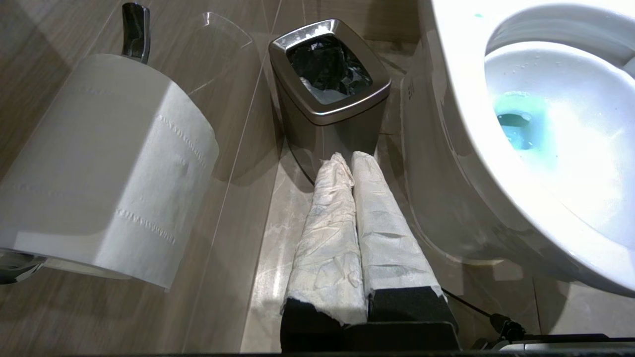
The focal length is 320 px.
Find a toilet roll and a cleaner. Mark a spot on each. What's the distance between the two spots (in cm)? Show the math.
Toilet roll: at (109, 163), depth ≈ 14.4 cm
Cleaner: at (516, 123), depth ≈ 62.3 cm
Gap across the image ≈ 49.1 cm
Depth gap = 62.3 - 14.4 = 47.9 cm
Distance = √(gap across the image² + depth gap²) = √(49.1² + 47.9²) = 68.6 cm
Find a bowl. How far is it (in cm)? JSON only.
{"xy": [461, 99], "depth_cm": 41.0}
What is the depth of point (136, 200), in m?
0.151
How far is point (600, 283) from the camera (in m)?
0.324
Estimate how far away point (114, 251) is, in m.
0.141
